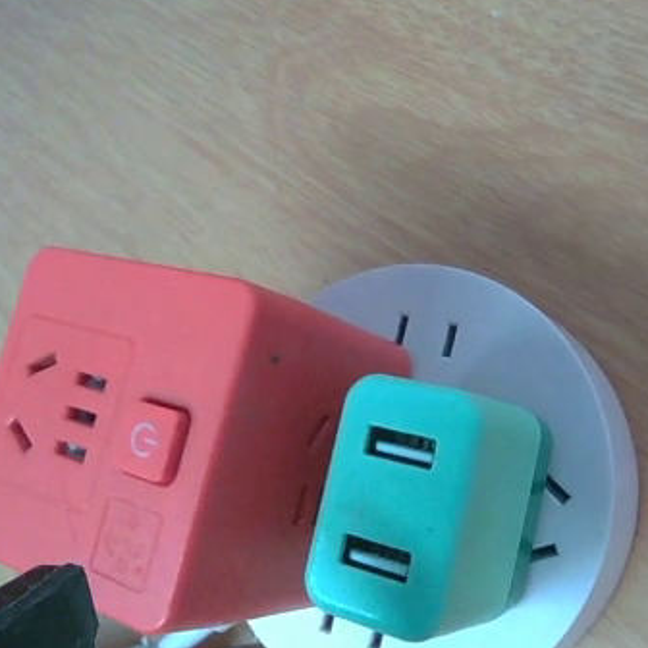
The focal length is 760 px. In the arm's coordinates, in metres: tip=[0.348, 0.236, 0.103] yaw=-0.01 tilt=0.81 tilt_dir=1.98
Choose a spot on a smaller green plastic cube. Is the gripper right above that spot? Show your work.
Smaller green plastic cube: at (425, 506)
Going straight down, the gripper lands at: (507, 590)
Offset right in the image ≈ -0.007 m
Offset up in the image ≈ 0.013 m
Image right, in the arm's axes = (cos(yaw), sin(yaw)) = (cos(-0.01), sin(-0.01)) = (1.000, -0.010)
Image up, in the arm's axes = (-sin(yaw), cos(yaw)) = (0.010, 1.000)
Move = offset right × image right + offset up × image up = -0.007 × (1.000, -0.010) + 0.013 × (0.010, 1.000) = (-0.007, 0.013) m
New position = tip + move = (0.348, 0.236) + (-0.007, 0.013) = (0.341, 0.249) m
Distance to move = √((-0.007)² + 0.013²) = 0.015 m
Lined up (within 0.02 m)? 0.015 < 0.02, so yes
